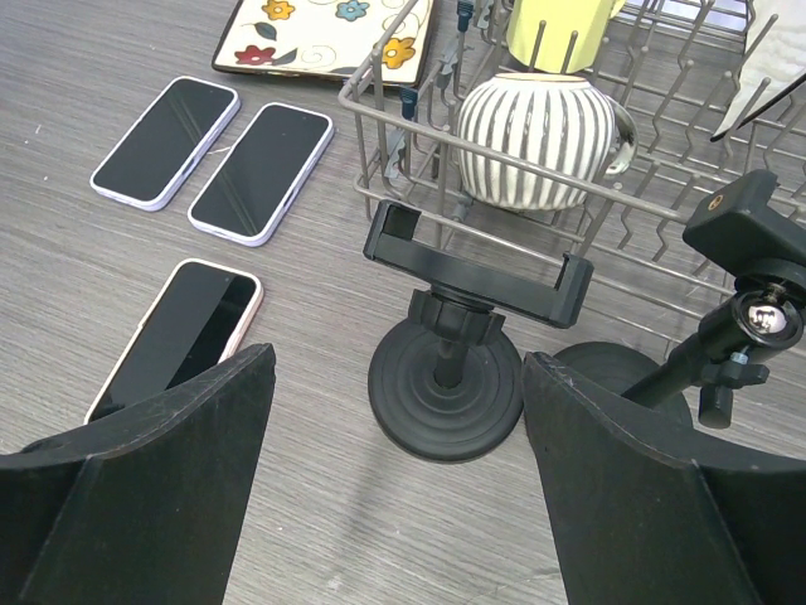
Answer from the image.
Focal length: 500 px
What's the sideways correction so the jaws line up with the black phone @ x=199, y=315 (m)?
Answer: That's 0.153 m to the left.
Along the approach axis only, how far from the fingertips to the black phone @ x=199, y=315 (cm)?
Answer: Roughly 14.8 cm.
